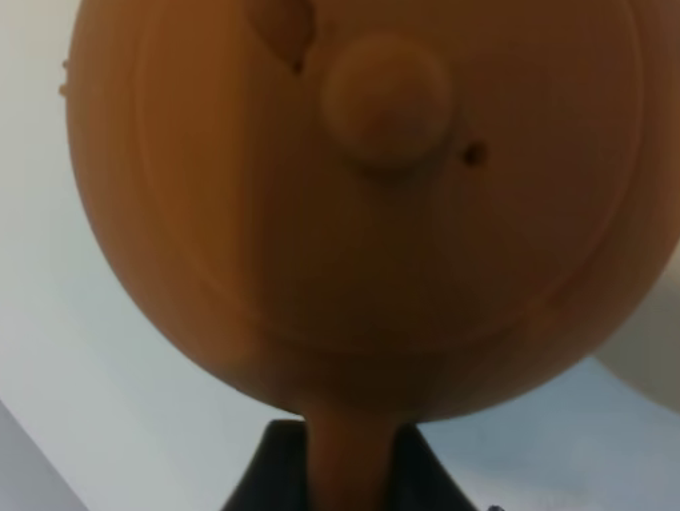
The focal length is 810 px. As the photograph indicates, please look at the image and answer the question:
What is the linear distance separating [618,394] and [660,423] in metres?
0.013

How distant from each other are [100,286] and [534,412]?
165 millimetres

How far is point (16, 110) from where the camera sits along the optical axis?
276mm

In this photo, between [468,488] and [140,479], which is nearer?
[468,488]

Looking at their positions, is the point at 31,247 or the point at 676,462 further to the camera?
the point at 31,247

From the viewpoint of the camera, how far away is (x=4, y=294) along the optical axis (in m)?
0.336

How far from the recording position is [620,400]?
0.216 meters

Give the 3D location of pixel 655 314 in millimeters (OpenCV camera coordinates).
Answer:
(75, 14, 196)

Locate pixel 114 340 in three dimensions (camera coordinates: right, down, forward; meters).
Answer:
(-0.089, 0.034, 0.318)

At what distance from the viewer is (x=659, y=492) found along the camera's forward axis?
226 millimetres

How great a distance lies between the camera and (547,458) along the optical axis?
9.40 inches

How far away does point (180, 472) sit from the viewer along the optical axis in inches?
13.50

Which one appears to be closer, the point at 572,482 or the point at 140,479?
the point at 572,482

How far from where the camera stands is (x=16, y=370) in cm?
36.1

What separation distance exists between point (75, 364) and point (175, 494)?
0.072 metres

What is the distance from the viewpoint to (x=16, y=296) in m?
0.333

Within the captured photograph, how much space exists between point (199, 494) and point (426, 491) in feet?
0.921

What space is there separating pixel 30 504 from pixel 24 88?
21.8cm

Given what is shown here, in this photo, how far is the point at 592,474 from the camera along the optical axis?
0.766ft

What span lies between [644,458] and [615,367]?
0.099 feet

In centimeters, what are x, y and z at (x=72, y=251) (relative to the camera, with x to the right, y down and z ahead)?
(-10.0, -0.2, 30.2)
